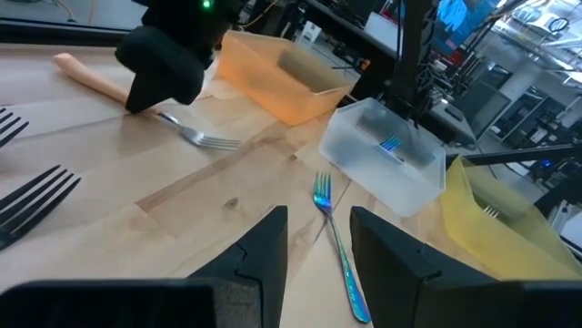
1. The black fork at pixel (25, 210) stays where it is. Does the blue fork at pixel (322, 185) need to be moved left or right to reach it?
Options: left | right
left
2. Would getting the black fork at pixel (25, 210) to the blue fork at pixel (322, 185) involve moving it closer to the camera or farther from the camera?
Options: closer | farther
farther
